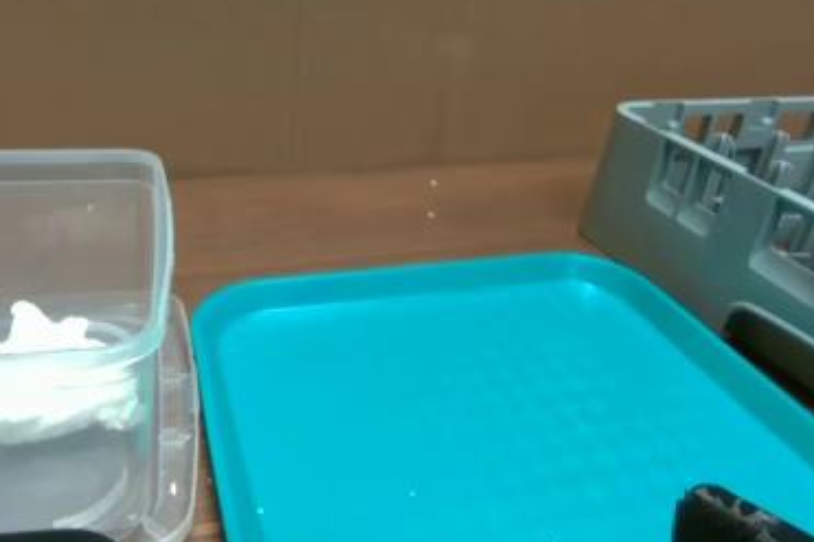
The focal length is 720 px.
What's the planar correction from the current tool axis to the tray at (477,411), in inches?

Right by 2.9 in, then down by 6.4 in

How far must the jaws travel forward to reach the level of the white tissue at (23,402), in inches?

4.7 in

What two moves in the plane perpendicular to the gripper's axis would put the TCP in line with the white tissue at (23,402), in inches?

Left by 4.0 in, then down by 2.8 in

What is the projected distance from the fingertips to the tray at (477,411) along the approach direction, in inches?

9.1 in

